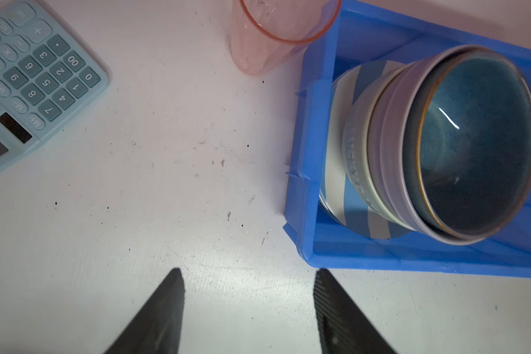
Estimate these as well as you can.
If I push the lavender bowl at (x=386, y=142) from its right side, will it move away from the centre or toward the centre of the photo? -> toward the centre
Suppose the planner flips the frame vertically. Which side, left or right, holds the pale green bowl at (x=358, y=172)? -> right
